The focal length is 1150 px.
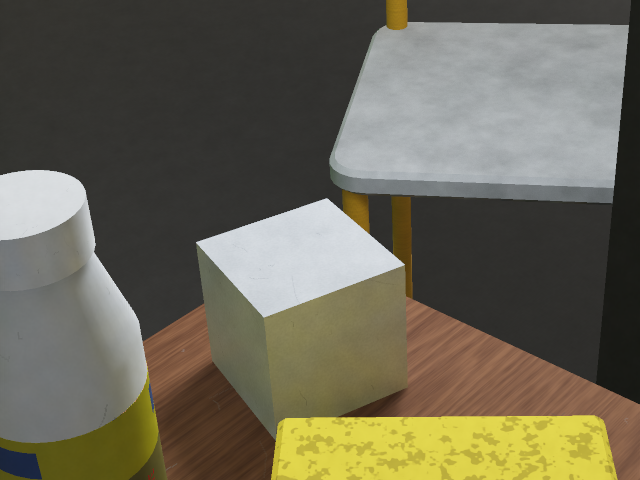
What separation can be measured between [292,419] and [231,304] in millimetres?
49

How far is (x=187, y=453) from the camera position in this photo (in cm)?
36.5

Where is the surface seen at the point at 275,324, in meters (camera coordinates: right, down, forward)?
(-0.013, 0.025, 0.344)

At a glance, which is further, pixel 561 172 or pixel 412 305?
pixel 561 172

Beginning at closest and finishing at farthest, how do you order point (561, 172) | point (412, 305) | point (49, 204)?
point (49, 204) < point (412, 305) < point (561, 172)

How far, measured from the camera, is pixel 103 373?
0.26 m

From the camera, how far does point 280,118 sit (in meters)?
2.35

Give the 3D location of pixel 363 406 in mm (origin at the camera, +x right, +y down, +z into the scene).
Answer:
(14, 55, 379)

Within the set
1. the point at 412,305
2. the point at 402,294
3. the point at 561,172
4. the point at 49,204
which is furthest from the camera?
the point at 561,172

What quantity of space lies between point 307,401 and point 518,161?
0.88 metres

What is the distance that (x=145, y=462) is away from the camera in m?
0.28

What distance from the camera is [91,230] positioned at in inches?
10.15

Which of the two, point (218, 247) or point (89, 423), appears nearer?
point (89, 423)

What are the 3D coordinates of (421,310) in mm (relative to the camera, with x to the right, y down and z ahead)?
(37, 26, 422)

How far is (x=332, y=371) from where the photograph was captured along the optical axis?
1.197ft

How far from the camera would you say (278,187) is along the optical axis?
211.7cm

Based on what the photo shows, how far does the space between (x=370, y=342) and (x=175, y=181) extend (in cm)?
181.9

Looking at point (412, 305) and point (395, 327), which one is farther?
point (412, 305)

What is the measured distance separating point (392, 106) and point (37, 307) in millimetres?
1108

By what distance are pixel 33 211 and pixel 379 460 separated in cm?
12.3

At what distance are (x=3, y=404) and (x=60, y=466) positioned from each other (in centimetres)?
2.1

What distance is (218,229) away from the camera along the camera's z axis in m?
2.00

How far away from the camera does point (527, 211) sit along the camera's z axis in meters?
2.00
